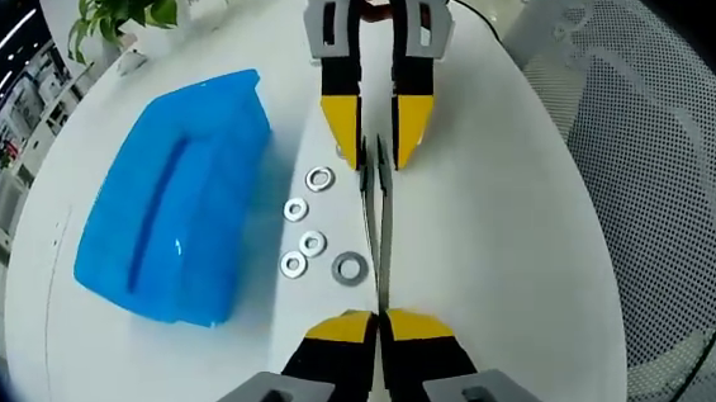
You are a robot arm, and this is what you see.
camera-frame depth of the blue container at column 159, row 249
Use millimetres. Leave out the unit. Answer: 142
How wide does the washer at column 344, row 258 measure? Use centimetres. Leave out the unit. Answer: 1.9
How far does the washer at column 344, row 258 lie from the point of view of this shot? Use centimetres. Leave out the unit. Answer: 13.9
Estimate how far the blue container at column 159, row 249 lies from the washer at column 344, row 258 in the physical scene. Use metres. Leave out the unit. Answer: 0.140
